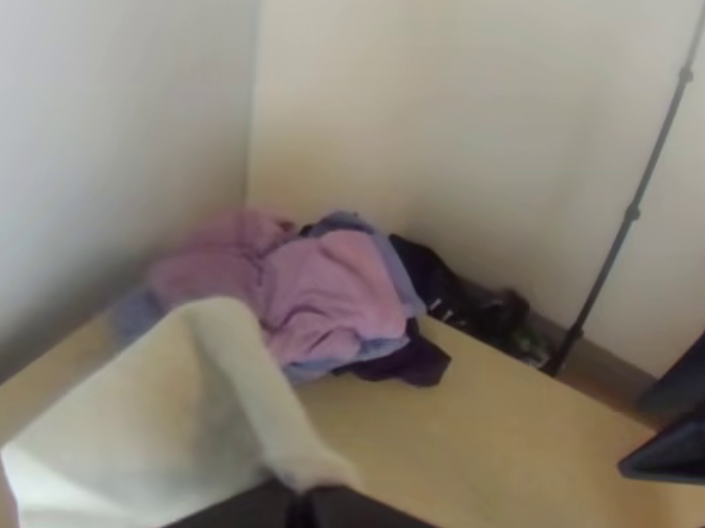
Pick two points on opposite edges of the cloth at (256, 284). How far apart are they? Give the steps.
Real size ≈ 25.3 cm
Endpoints: (158, 264), (404, 315)
Size in the image = √((404 − 158)² + (315 − 264)²) = 251 px
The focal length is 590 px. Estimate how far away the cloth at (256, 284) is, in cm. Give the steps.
Depth = focal length × real size / size in the image = 590 × 25.3 / 251 = 59.5 cm
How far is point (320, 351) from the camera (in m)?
0.563
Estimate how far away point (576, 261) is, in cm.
175.1
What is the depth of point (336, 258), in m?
0.575
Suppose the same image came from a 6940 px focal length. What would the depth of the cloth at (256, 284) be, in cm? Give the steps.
Depth = focal length × real size / size in the image = 6940 × 25.3 / 251 = 699.5 cm
